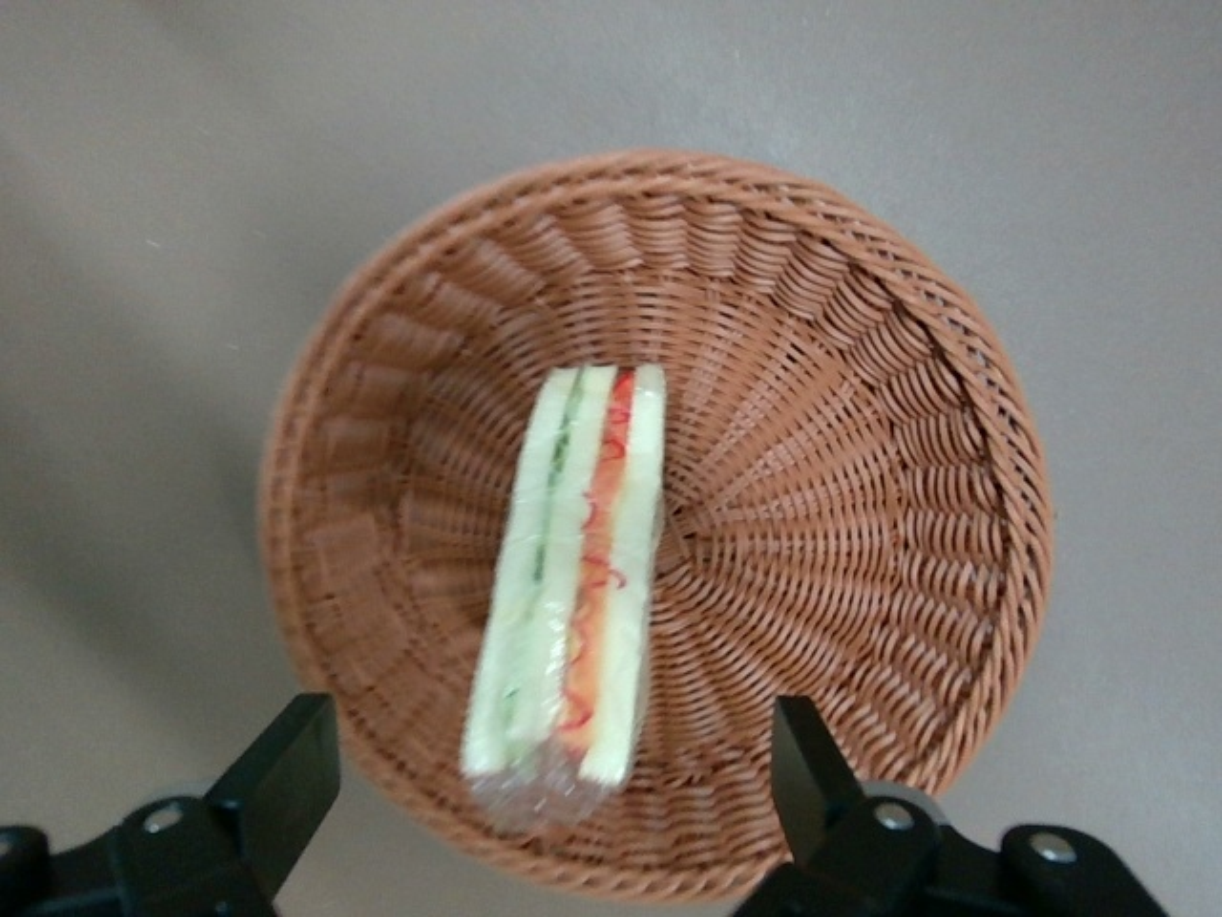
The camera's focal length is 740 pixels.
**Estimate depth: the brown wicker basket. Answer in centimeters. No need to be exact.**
31

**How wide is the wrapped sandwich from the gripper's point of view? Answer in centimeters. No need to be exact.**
5

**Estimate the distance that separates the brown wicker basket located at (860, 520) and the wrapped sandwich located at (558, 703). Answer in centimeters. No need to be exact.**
15

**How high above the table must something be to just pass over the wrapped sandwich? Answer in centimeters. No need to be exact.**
13

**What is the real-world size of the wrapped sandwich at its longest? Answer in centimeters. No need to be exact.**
16

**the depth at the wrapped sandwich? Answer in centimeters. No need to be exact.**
22

